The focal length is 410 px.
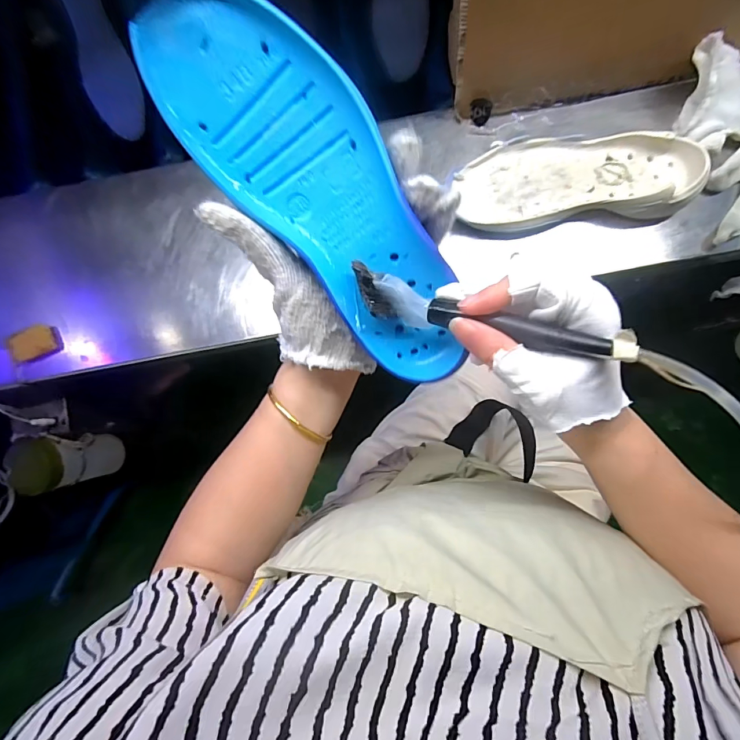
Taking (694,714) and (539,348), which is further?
(539,348)

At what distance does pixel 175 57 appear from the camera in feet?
0.744

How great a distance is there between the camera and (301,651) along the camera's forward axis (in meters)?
0.163

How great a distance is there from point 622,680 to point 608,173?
507 mm

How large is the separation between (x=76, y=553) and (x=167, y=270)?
41.07 inches

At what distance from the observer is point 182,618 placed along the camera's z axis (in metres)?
0.248

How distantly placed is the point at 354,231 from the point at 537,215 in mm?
306

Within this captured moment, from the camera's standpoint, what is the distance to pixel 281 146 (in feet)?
0.817

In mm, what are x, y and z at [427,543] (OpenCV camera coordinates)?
(32, 95, 215)

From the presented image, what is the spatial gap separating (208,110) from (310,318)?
0.120m

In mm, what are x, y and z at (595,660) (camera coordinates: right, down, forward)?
(97, 125, 158)

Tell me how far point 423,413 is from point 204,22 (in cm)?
36.2

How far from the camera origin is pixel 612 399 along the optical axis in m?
0.219

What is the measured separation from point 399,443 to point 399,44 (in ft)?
1.693

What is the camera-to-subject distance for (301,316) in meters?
0.276

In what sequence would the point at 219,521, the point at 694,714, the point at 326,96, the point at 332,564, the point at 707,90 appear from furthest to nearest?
the point at 707,90 > the point at 219,521 > the point at 326,96 > the point at 332,564 > the point at 694,714

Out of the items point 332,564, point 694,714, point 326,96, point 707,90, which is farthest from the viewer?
point 707,90

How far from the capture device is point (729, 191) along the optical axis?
1.557 ft

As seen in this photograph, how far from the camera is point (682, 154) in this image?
0.452 meters

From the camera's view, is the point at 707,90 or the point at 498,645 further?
the point at 707,90

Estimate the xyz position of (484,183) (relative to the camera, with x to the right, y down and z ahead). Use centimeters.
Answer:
(13.9, -21.8, 49.5)

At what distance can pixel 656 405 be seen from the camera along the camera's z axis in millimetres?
1134

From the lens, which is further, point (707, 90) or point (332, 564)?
point (707, 90)
